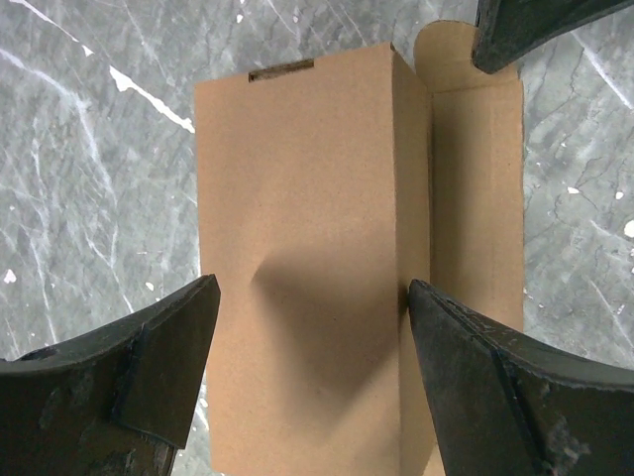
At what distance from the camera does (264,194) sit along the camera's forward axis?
0.16 meters

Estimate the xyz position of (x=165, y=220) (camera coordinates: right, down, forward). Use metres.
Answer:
(-0.095, -0.013, 0.246)

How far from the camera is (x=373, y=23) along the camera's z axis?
0.20 metres

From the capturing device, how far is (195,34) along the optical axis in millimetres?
232

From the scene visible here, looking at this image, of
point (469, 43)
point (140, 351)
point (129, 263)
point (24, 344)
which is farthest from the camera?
point (24, 344)

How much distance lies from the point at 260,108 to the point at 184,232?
0.365 ft

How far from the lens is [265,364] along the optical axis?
16.5 centimetres

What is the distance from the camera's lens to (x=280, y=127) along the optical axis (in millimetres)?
158

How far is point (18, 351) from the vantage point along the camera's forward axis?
298 mm

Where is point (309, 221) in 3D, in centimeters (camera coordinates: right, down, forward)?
(-0.3, -0.7, 15.4)

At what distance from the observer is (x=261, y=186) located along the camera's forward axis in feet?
0.53

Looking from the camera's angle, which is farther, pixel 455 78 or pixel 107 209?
pixel 107 209

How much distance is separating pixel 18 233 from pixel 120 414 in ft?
0.93

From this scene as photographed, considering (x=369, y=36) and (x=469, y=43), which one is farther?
(x=369, y=36)

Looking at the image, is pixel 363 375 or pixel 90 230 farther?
pixel 90 230

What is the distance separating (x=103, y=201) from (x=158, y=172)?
5.0cm

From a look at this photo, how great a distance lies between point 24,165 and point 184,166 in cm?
14.4

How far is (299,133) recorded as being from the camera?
0.15 meters

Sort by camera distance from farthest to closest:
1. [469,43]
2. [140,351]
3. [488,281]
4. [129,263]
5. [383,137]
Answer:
1. [129,263]
2. [488,281]
3. [469,43]
4. [383,137]
5. [140,351]

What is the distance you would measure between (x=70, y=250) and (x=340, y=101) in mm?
232

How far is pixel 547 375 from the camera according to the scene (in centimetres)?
6.6

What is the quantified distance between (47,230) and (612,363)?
35.3 centimetres

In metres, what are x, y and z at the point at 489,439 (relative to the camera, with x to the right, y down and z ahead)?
(0.038, 0.043, 0.084)
